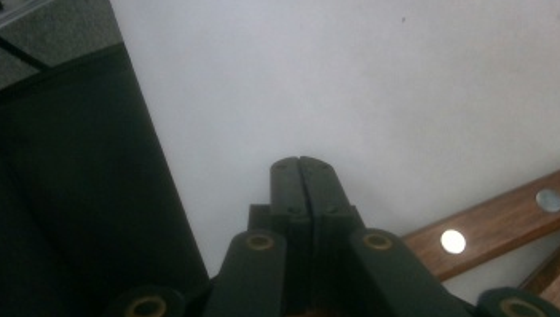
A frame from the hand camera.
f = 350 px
At what distance from the camera does the brown wooden handle at (498,219) appear? Answer in millimetres. A rough figure will do.
93mm

Is point (260,8) more in the foreground than point (85,75)? Write 1 for yes and 0 for no.
1

what depth is point (264,96) at
Answer in millimetres. A rough figure will do.
127mm

